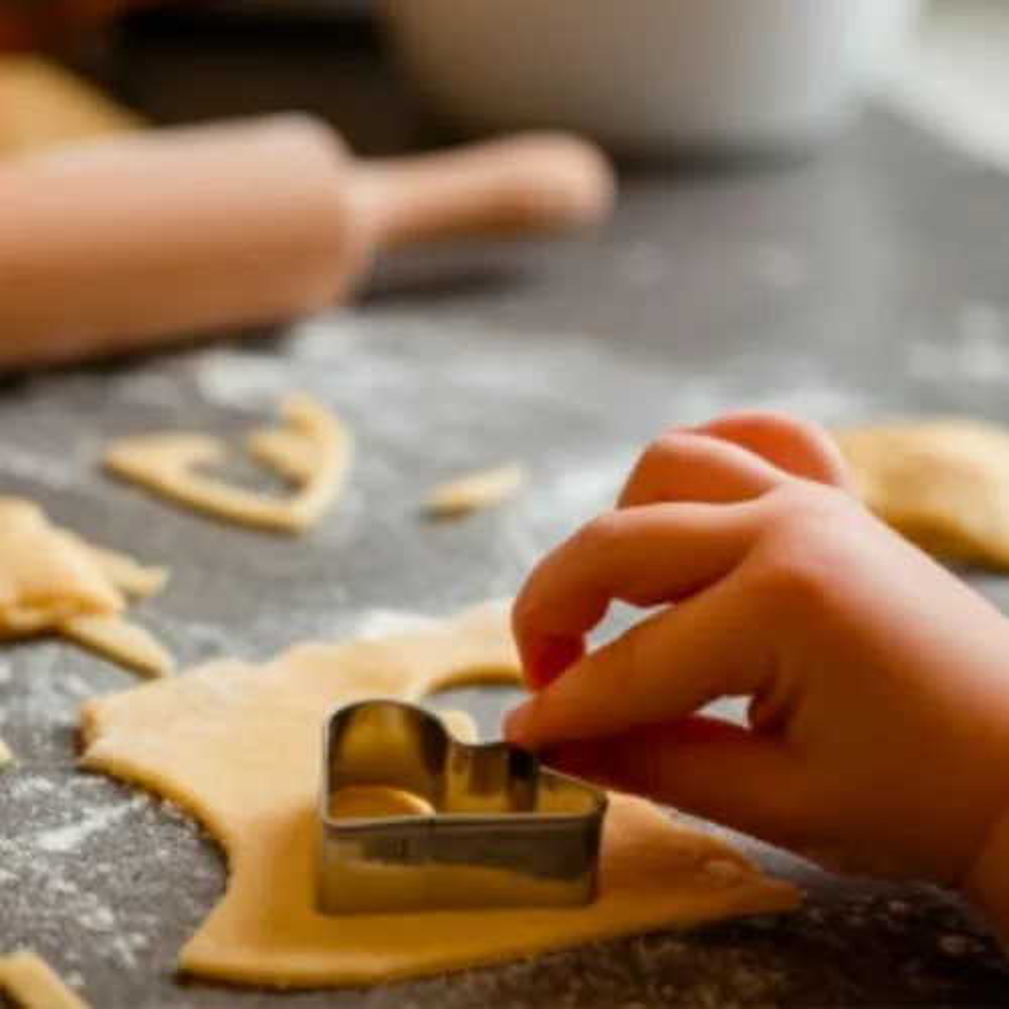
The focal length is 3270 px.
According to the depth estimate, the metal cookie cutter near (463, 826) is 54.2 cm from the camera.
